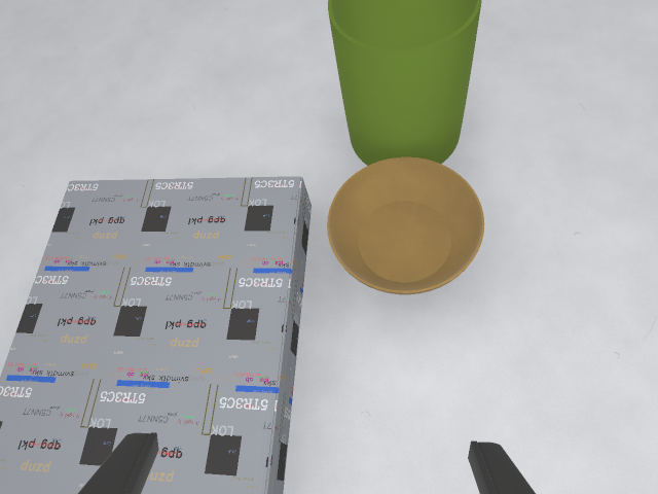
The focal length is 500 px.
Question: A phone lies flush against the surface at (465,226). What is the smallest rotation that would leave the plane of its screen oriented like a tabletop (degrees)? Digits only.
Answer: 53

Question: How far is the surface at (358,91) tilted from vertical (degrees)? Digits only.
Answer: 0

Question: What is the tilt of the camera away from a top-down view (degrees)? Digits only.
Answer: 28

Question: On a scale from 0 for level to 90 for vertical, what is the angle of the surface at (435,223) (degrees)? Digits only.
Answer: 0

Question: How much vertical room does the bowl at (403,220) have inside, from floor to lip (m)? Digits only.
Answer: 0.023

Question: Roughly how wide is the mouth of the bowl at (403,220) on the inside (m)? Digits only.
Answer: 0.081

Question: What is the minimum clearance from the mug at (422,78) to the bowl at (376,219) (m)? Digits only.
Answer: 0.005

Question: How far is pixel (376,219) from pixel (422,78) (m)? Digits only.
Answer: 0.088

